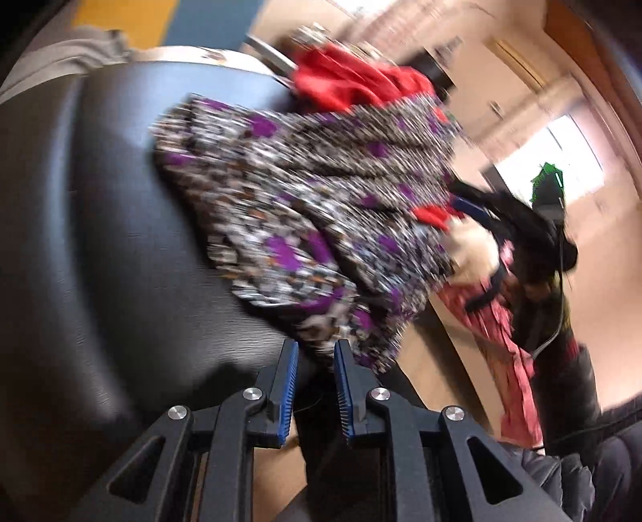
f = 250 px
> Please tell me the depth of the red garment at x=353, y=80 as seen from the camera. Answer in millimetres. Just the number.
353
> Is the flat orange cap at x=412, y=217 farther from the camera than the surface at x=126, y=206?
No flat orange cap in view
